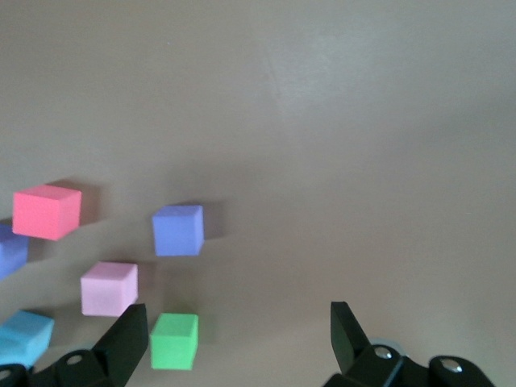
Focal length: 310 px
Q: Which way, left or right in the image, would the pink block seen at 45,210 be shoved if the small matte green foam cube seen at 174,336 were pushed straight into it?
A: Left.
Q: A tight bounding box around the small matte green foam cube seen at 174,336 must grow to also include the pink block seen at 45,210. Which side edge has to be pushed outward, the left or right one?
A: Left.
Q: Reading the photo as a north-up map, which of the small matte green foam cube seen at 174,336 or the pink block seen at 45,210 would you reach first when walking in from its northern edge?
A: The pink block.
